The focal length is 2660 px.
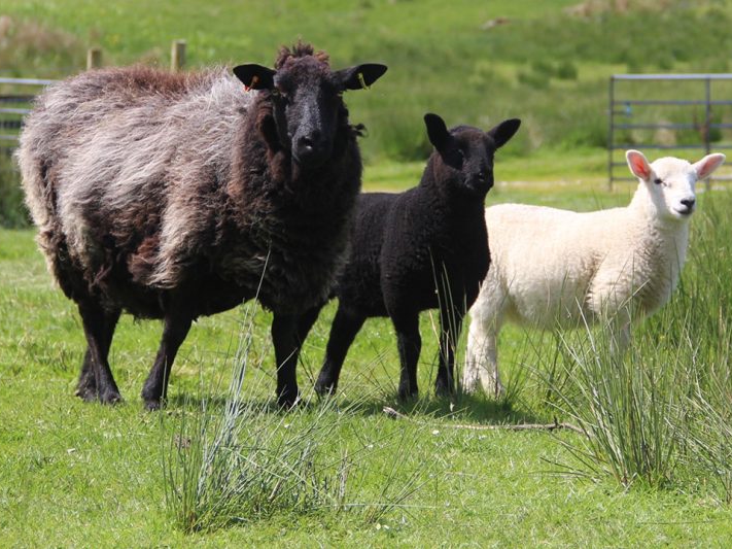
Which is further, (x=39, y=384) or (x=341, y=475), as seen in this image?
(x=39, y=384)

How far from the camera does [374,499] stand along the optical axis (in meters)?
11.7

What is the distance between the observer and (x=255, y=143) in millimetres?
15011

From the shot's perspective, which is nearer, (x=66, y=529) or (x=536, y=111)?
(x=66, y=529)

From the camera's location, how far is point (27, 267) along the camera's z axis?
88.6ft

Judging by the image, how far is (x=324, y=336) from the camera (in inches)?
837

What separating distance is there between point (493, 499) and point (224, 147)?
13.0 feet

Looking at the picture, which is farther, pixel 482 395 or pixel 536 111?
pixel 536 111

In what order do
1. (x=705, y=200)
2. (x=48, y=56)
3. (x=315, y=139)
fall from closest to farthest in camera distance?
(x=315, y=139), (x=705, y=200), (x=48, y=56)

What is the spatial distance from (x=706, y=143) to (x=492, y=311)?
82.0 ft

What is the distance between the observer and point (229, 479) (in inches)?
441

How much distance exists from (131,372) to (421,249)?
3087 millimetres

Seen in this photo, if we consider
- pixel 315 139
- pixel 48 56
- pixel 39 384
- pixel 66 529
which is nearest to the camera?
pixel 66 529

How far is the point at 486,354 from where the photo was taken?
17.7 meters

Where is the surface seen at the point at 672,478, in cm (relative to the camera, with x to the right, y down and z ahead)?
(140, 93, 1216)

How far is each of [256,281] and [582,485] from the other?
9.84 feet

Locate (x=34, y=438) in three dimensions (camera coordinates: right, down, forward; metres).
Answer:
(-1.76, 0.87, 14.17)

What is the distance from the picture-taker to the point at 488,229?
18605 millimetres

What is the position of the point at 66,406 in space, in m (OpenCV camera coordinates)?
(-1.79, 0.79, 15.88)

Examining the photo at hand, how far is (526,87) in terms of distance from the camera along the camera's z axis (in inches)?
2600

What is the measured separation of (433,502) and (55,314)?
9.97m

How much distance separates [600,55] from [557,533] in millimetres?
64049

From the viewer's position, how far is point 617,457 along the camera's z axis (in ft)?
40.7
